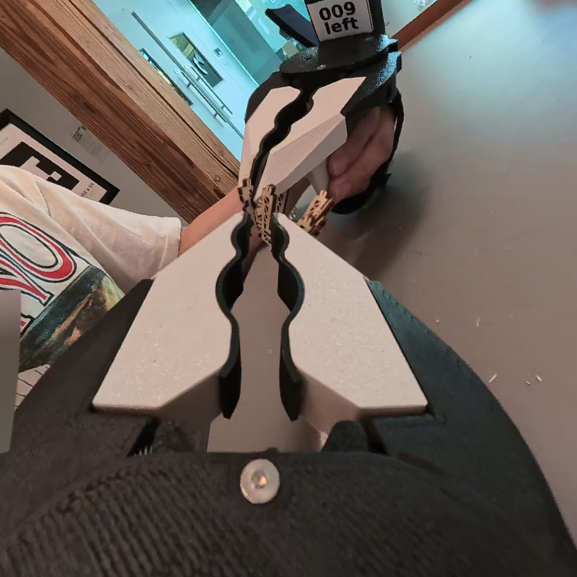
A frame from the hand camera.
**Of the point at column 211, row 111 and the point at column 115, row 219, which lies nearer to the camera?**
The point at column 115, row 219.

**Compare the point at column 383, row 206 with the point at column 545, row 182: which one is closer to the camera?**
The point at column 545, row 182.

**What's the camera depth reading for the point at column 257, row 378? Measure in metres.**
0.23 m.

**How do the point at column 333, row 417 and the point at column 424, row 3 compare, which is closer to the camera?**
The point at column 333, row 417.

